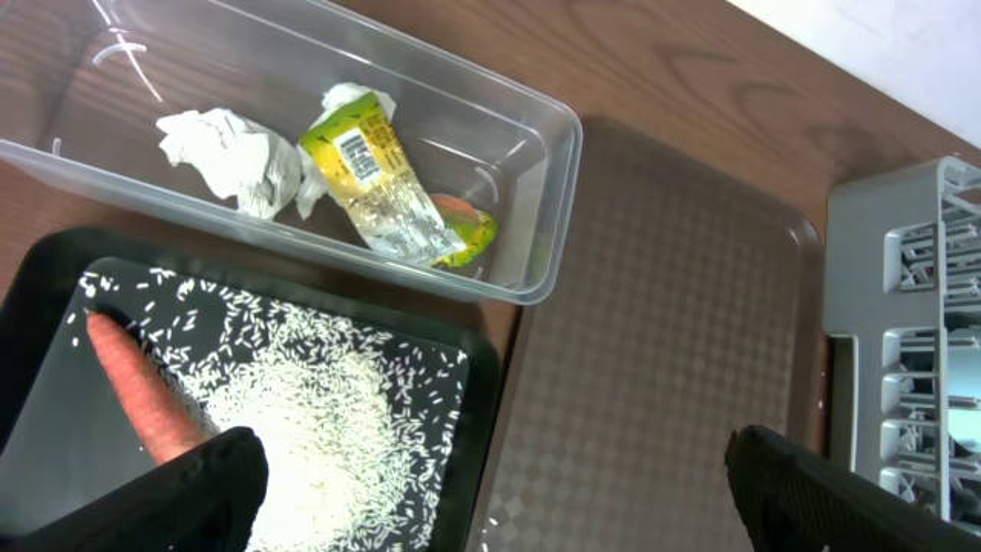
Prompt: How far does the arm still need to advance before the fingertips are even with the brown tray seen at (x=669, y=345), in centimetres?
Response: approximately 29.2 cm

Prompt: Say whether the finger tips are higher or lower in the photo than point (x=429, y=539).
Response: higher

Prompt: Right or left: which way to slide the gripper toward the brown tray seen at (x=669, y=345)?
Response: right

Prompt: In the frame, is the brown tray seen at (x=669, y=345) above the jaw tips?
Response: yes

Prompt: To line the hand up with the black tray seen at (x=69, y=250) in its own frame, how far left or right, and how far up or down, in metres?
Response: 0.253 m left, then 0.043 m down

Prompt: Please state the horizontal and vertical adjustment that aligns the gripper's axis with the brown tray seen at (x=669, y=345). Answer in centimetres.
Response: 15.2 cm right, then 17.2 cm down

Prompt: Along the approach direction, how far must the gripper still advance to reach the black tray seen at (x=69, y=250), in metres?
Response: approximately 0.199 m

